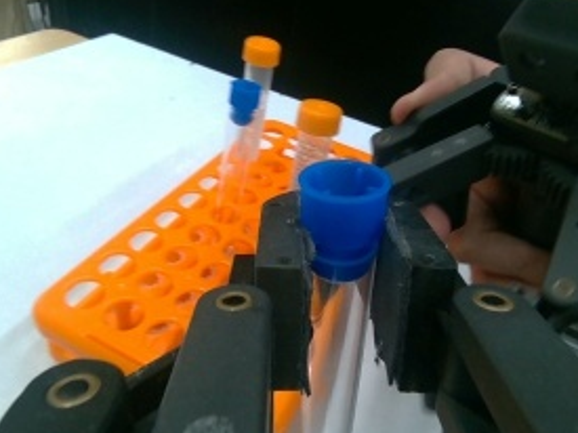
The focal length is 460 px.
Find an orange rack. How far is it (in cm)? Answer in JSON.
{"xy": [112, 314], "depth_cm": 20.7}
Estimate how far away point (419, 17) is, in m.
0.937
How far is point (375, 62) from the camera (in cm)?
103.0
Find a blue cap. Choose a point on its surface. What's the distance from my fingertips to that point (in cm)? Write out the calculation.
Where the fingertips would meet: pixel (329, 250), depth ≈ 11.2 cm
Blue cap: pixel (345, 186), depth ≈ 10.0 cm
Forward = object depth − fingertip depth = 10.0 − 11.2 = -1.2 cm
Right of the fingertips ≈ 0.3 cm
Down from the fingertips ≈ -1.5 cm
Total distance = √(forward² + right² + down²) = √((-1.2)² + 0.3² + (-1.5)²) = 1.9 cm
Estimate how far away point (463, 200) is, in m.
0.185
